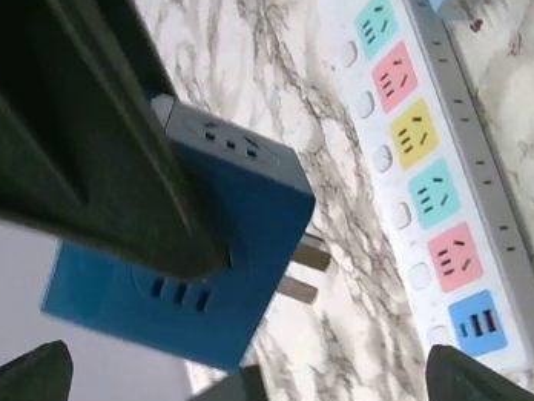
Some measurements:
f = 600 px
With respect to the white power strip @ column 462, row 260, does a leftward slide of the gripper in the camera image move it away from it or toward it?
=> away from it
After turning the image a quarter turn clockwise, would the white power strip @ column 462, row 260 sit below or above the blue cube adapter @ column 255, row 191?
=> below
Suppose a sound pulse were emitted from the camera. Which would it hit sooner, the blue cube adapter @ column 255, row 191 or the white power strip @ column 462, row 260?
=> the blue cube adapter
